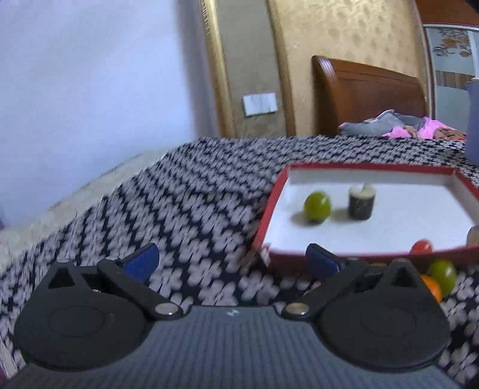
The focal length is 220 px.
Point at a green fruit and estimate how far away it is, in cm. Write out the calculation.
Location: (316, 204)
Opposite edges: (317, 191), (317, 221)
Apparent size = 221 − 191 = 30 px
Physical size ≈ 3.5 cm
Distance from the camera = focal length × physical size ÷ apparent size = 220 × 3.5 ÷ 30 = 25.7 cm
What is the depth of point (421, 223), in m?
0.201
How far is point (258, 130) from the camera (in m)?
1.019
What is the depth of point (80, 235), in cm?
29.6
